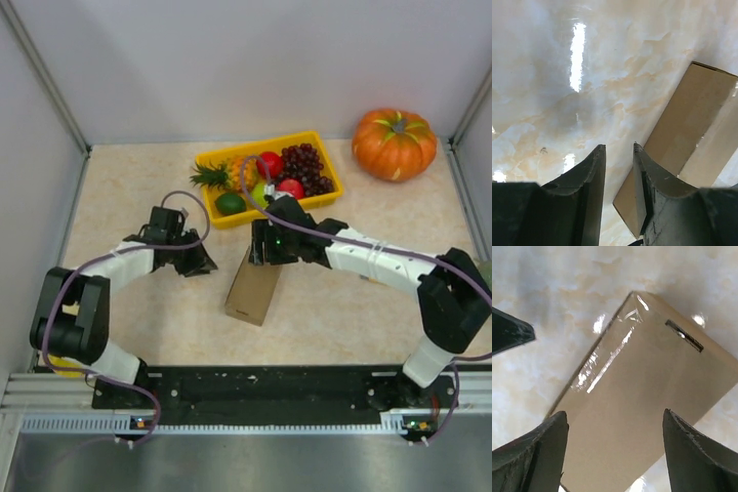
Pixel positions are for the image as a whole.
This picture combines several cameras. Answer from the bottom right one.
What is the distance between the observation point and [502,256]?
0.900 feet

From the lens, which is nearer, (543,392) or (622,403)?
(622,403)

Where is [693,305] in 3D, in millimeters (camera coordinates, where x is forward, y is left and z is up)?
(209, -64, 52)

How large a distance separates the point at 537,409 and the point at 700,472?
247 millimetres

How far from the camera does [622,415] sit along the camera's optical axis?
19.4cm

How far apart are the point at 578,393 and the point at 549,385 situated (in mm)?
91

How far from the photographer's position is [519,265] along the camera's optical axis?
268mm

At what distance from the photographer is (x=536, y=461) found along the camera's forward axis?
9.3cm

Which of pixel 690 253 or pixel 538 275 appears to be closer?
pixel 690 253

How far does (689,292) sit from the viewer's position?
20.8 cm

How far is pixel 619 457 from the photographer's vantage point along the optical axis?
0.669ft

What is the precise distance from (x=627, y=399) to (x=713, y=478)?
121 mm

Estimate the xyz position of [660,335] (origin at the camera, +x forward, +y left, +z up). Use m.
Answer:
(0.170, -0.030, 0.022)

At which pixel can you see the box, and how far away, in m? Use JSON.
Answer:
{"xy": [644, 399], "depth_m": 0.186}

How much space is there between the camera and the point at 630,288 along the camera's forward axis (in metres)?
0.227

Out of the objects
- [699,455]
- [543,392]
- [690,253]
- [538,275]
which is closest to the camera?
[699,455]

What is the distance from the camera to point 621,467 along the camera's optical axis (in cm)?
20.6

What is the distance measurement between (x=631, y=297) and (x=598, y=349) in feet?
0.145
